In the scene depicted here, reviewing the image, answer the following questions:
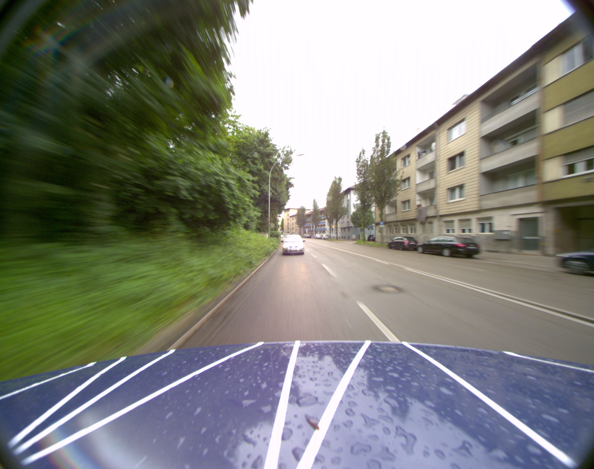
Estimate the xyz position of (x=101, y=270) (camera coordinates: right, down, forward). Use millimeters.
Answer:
(-3554, 605, 3765)

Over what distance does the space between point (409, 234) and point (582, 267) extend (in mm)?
19626

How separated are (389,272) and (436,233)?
17.0 meters

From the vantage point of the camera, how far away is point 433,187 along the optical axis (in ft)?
73.5

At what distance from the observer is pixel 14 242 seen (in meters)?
3.83

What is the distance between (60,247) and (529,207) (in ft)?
72.2

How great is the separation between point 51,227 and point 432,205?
96.7ft

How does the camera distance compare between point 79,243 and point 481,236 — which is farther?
point 481,236

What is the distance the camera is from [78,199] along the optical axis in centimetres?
453

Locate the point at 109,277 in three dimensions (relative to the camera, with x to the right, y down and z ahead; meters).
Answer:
(-3.34, 0.71, 3.69)

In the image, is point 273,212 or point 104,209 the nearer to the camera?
point 104,209

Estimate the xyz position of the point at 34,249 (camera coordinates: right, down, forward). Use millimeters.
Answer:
(-5191, 253, 4106)

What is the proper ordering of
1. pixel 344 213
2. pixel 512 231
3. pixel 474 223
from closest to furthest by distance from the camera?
1. pixel 512 231
2. pixel 474 223
3. pixel 344 213

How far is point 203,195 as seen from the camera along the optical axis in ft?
25.2

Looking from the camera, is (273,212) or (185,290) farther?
(273,212)

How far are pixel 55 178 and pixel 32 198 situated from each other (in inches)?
44.1

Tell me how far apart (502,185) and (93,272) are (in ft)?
78.1

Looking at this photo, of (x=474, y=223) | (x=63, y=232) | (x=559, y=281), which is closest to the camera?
(x=63, y=232)

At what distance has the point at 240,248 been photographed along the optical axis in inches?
386

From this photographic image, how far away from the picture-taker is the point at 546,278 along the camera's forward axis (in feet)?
28.9

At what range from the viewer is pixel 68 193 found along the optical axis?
4815 millimetres

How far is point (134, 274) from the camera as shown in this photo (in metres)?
4.02

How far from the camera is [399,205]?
1142 inches
